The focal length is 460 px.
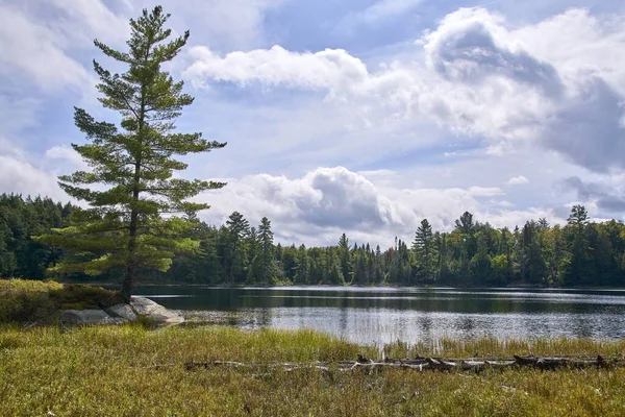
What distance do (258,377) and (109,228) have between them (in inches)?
811

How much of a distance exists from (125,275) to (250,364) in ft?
64.7

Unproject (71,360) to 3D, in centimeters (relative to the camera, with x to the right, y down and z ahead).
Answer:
(-555, 349, 1063)

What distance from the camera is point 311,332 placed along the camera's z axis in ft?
61.7

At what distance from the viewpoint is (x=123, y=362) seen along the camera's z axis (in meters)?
11.2

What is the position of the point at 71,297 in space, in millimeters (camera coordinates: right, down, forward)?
(-12893, 4762, 24703)

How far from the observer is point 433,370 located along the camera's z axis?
479 inches

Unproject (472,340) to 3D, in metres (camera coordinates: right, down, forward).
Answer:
(7.29, 6.01, 21.06)

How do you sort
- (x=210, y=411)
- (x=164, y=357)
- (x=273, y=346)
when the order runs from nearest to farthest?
(x=210, y=411) < (x=164, y=357) < (x=273, y=346)

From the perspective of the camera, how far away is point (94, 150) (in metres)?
26.9

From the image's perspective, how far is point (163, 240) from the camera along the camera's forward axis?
28.1 metres

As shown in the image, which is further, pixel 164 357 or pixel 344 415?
pixel 164 357

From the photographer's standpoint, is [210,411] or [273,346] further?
[273,346]

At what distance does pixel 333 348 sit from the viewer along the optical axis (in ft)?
52.1

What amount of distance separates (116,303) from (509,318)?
3044 cm

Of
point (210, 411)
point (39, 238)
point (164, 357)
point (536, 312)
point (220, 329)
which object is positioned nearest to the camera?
point (210, 411)

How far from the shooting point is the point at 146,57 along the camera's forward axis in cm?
2967

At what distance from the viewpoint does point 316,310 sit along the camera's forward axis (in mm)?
45312

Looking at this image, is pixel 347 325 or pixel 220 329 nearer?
pixel 220 329

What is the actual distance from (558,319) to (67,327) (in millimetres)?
36117

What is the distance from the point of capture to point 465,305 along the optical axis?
178ft

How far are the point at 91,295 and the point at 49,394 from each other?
20.0 metres

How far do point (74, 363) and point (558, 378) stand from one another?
1047cm
